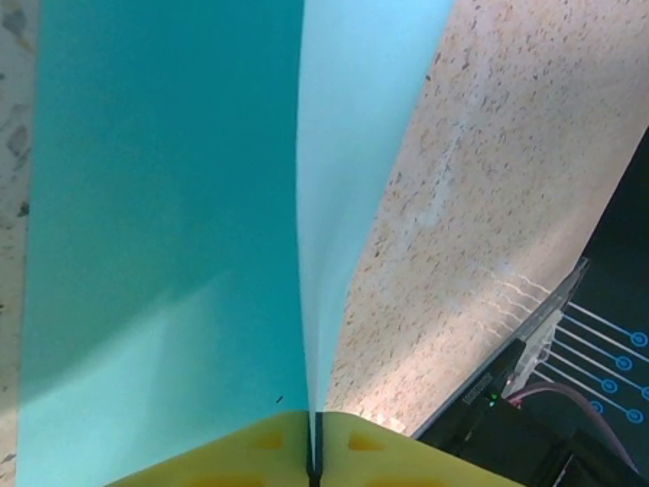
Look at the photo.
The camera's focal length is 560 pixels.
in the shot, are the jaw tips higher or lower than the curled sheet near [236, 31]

Lower

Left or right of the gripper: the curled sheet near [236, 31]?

Left

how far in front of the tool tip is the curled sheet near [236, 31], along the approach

~0.9in

